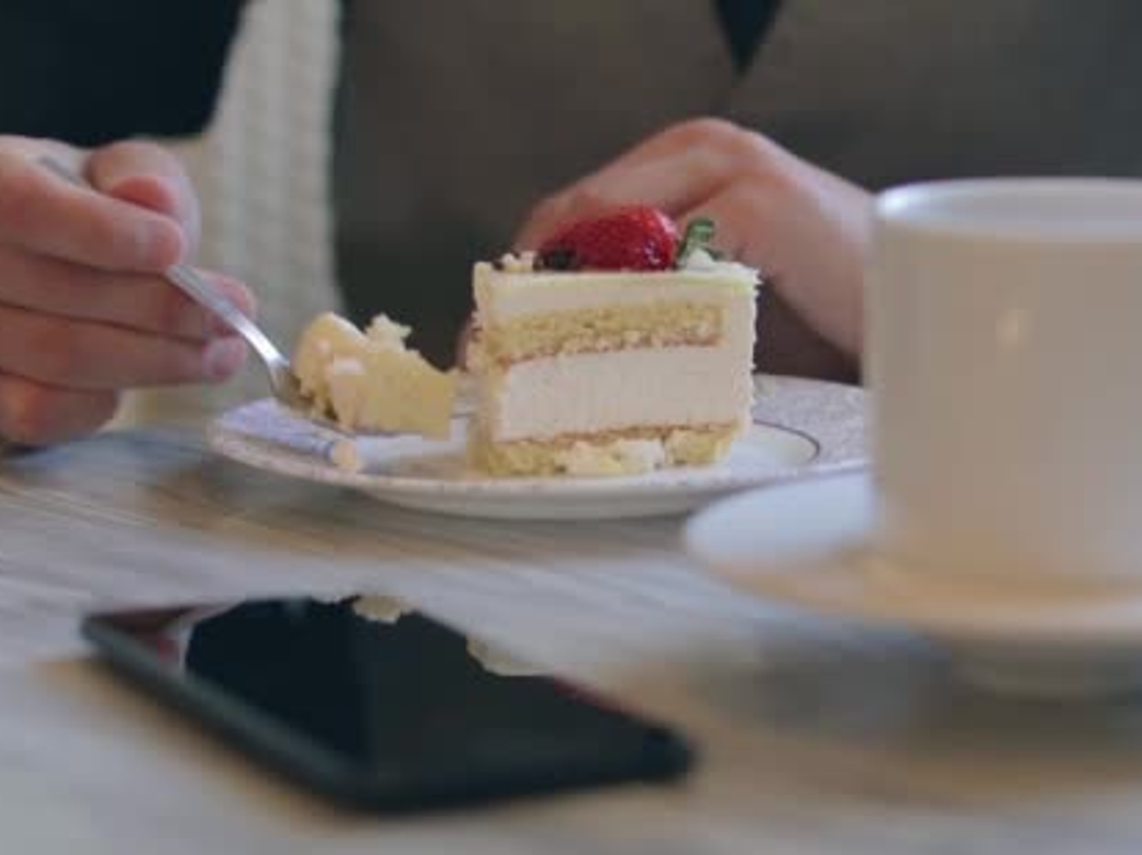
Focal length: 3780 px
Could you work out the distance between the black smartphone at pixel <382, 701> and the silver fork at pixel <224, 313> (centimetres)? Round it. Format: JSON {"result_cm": 32}
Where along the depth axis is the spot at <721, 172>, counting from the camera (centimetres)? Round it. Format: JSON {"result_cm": 112}
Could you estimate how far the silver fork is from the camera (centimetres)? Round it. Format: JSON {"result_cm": 101}
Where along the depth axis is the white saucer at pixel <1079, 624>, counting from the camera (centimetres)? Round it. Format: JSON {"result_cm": 70}
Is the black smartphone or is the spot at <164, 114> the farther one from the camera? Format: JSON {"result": "spot at <164, 114>"}
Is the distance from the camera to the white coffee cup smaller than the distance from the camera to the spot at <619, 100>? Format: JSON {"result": true}
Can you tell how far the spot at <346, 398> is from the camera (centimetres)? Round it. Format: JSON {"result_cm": 97}
